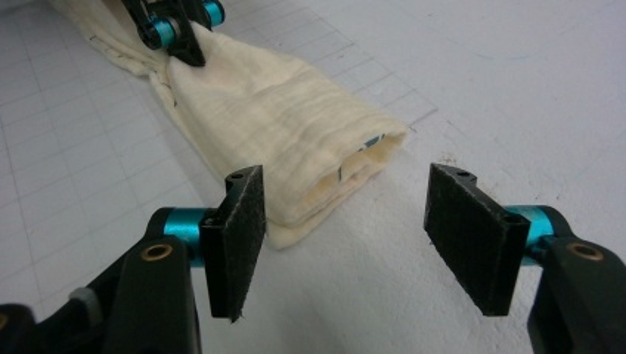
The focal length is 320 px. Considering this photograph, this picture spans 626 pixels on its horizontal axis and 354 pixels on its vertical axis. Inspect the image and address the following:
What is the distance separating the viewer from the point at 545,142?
17.6 cm

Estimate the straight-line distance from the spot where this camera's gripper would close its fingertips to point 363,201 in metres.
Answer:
0.047

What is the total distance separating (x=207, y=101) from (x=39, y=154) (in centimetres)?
9.7

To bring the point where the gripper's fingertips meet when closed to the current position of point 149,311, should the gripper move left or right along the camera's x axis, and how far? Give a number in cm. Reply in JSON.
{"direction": "left", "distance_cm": 3.4}

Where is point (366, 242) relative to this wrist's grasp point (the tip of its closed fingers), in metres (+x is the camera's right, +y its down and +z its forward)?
(0.016, 0.023, 0.032)

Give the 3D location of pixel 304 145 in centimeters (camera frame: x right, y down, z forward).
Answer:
(-0.3, -1.4, 14.1)

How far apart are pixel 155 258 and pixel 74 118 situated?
0.570 ft

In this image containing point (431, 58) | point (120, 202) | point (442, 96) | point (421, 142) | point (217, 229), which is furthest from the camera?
point (431, 58)

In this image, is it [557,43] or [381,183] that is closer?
[381,183]

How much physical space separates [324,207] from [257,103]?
2.44 inches

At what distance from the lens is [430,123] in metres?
0.184

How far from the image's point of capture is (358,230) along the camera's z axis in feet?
0.484

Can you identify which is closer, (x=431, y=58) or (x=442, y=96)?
(x=442, y=96)

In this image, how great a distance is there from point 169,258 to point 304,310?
8.0cm

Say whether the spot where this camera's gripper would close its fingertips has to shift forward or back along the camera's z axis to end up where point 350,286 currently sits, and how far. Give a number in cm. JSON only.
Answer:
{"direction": "forward", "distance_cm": 2.1}

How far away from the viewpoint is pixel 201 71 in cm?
18.6

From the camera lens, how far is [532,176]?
16.4 cm

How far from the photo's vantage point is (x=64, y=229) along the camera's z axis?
148 millimetres

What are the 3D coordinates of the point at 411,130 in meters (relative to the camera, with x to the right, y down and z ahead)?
(0.056, -0.026, 0.181)

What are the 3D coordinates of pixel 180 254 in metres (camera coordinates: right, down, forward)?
(-0.026, 0.015, 0.063)

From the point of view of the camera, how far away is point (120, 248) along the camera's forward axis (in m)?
0.143

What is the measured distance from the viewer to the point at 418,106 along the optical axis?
19.2 cm

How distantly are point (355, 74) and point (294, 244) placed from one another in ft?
0.398

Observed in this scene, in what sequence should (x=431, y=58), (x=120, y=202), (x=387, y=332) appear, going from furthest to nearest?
(x=431, y=58) > (x=120, y=202) > (x=387, y=332)

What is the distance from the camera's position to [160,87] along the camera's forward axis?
200mm

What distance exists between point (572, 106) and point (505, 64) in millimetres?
48
